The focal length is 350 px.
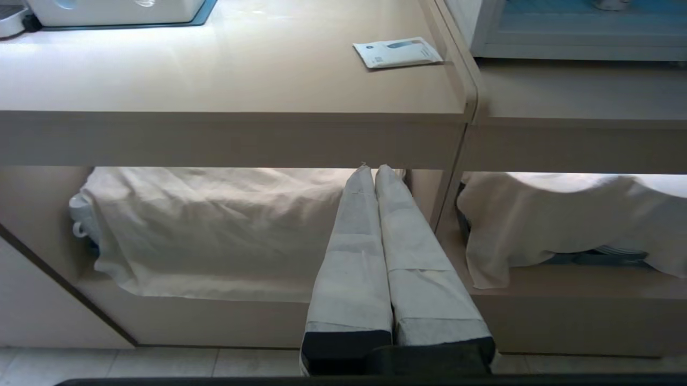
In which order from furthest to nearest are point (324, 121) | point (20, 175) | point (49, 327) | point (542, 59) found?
point (49, 327)
point (20, 175)
point (542, 59)
point (324, 121)

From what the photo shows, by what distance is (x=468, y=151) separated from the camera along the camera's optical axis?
50.0 cm

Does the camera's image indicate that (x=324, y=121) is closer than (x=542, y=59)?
Yes

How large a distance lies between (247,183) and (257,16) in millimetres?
346

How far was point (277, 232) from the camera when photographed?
78.2cm

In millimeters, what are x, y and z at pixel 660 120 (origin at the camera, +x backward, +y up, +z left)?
(-443, 96, -401)

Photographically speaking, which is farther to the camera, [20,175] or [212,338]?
[212,338]

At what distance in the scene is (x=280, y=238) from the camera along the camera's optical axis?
0.788 meters

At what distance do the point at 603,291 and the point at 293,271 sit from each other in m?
0.726

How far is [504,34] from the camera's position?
0.501m

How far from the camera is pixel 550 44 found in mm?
508

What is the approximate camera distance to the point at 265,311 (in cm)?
87.6

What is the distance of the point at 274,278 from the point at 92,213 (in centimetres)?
43.3

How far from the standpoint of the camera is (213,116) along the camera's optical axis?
45.6 centimetres

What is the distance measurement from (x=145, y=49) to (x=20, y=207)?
42.2cm

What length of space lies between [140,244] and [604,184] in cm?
102.4

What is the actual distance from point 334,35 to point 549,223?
0.586 metres

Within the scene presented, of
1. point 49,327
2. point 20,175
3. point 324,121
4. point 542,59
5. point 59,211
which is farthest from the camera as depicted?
point 49,327

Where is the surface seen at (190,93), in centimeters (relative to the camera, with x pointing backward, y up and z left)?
(-48.4, 14.2, 21.3)

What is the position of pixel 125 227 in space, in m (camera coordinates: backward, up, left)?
(-0.799, -0.072, 0.500)

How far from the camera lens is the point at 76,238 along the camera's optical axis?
82.5 centimetres

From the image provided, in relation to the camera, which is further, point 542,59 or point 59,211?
point 59,211

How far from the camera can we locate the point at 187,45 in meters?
0.596
